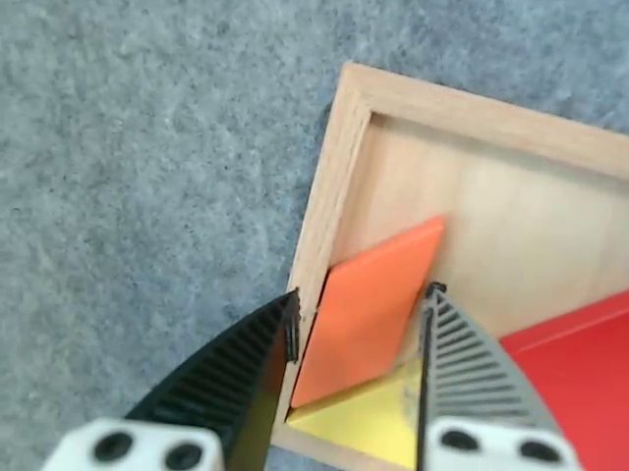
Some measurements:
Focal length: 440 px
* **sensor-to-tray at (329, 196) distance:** 0.119 m.
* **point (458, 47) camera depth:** 0.110 m.
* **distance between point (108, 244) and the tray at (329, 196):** 0.079 m.
